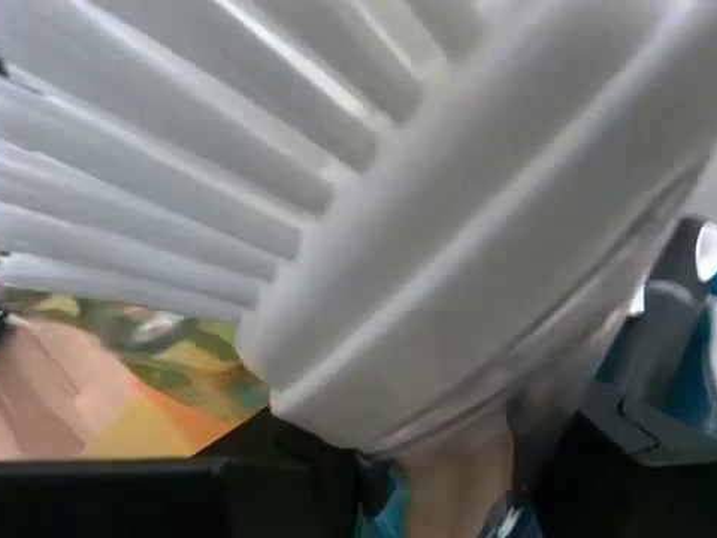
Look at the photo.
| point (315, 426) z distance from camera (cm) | 6.6 |
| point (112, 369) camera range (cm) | 46.7 |
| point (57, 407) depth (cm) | 46.9 |
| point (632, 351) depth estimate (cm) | 21.9 |
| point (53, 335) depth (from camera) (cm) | 52.8 |
